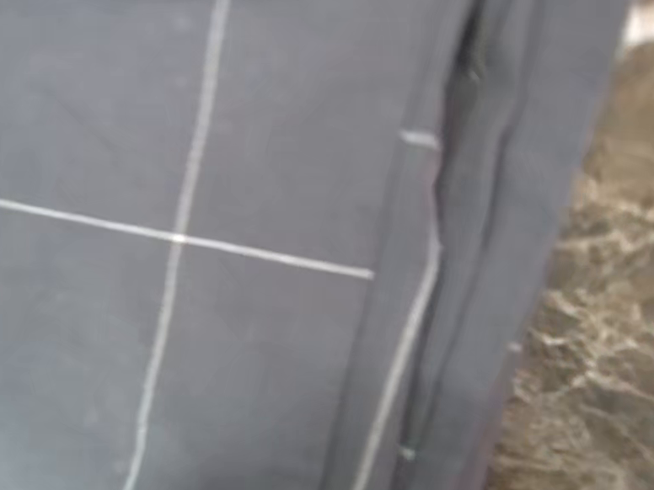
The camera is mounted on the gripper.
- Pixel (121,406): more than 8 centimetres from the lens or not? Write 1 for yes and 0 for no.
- 1
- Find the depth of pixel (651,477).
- 10.8 centimetres.
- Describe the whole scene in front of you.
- Most of the view is filled by grey fabric with thin pale lines that cross each other, and it has folds or layered edges towards the right. Beside it on the right is a brown surface with a lighter, marble-like veined pattern. The picture is rather blurry.
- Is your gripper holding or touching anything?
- No gripper is visible in the photo, so I can't see it holding or touching anything.
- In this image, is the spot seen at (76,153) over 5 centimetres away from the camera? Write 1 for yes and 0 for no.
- 1
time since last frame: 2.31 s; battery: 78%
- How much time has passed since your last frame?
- 2.31 s
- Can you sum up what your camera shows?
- It shows a blurry close-up of folded grey cloth with pale crossing lines, next to a brown patterned surface.
